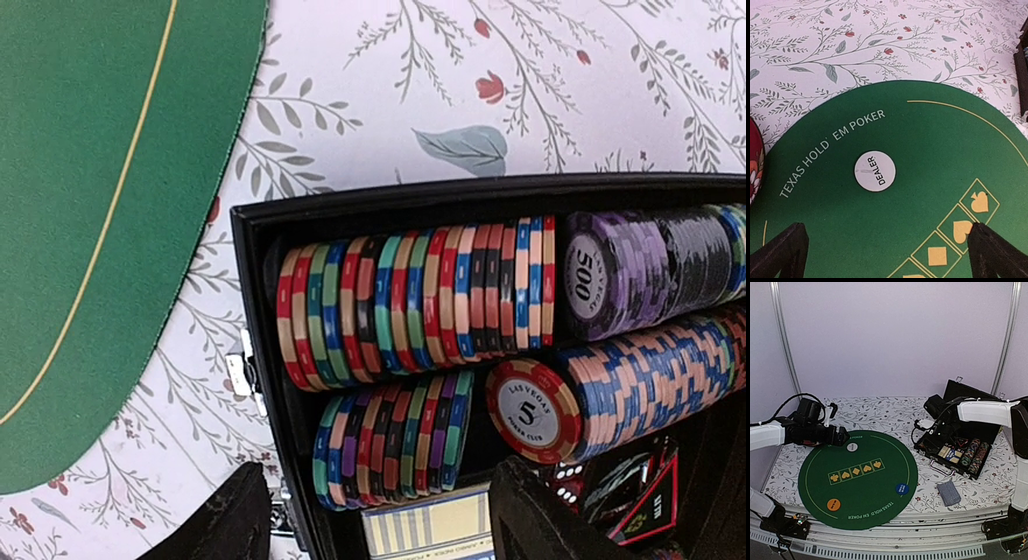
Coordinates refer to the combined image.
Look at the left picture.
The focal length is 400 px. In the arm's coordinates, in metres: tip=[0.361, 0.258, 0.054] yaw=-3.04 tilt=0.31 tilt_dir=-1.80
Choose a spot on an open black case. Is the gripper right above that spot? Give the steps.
Open black case: pixel (250, 303)
Spot straight below the gripper: (378, 471)
Error right in the image ≈ -0.029 m
Error up in the image ≈ 0.046 m
Image right, in the arm's axes = (cos(yaw), sin(yaw)) = (cos(-3.04), sin(-3.04)) = (-0.995, -0.101)
Image up, in the arm's axes = (-sin(yaw), cos(yaw)) = (0.101, -0.995)
Move = error right × image right + error up × image up = -0.029 × (-0.995, -0.101) + 0.046 × (0.101, -0.995) = (0.034, -0.043) m
Goal = tip + move = (0.361, 0.258) + (0.034, -0.043) = (0.395, 0.215) m
Distance to move = √(0.034² + (-0.043)²) = 0.055 m
Lined up (within 0.02 m)? 0.055 ≥ 0.02, so no
